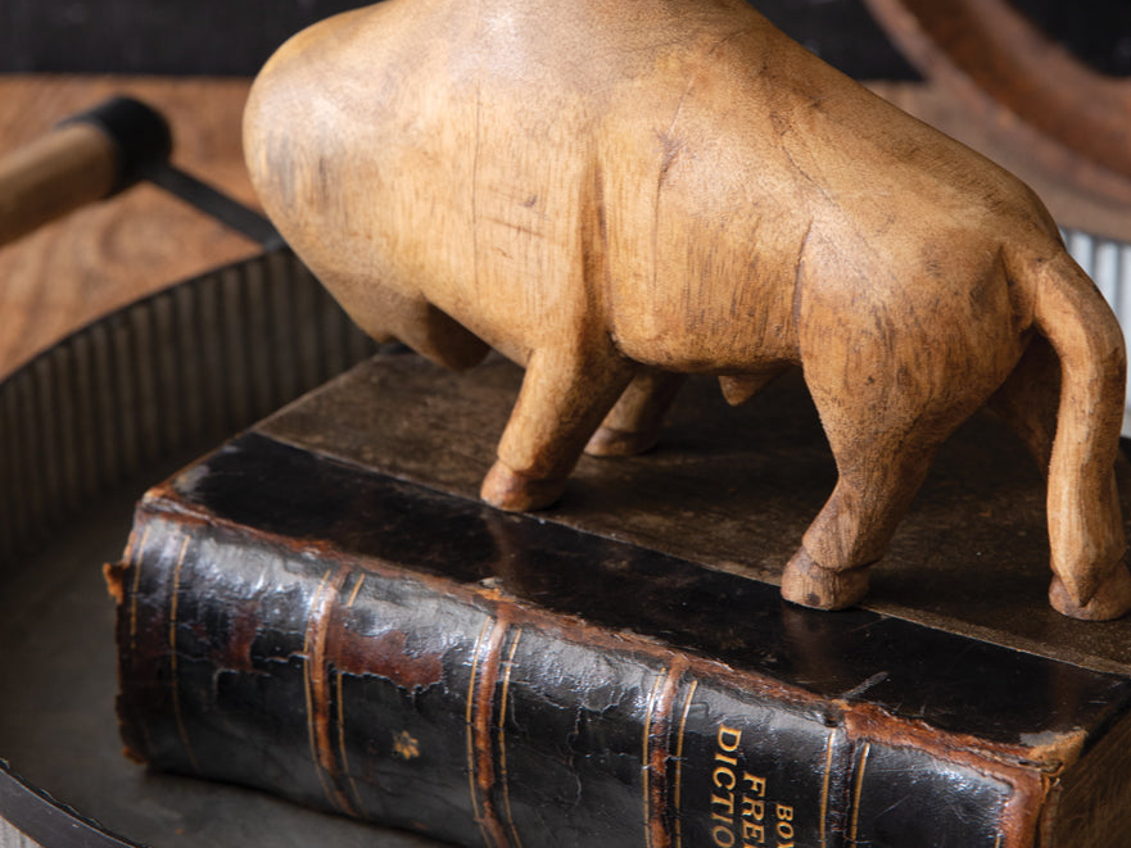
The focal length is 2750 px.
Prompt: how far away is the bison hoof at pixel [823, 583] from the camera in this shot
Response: about 65.2cm

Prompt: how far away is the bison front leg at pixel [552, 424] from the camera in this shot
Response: about 67.7cm

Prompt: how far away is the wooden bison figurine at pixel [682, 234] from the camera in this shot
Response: about 64.2cm

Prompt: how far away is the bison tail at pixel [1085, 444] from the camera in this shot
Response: about 63.1cm

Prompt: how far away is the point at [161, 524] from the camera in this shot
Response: about 69.9cm

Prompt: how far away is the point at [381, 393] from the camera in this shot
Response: about 76.0cm

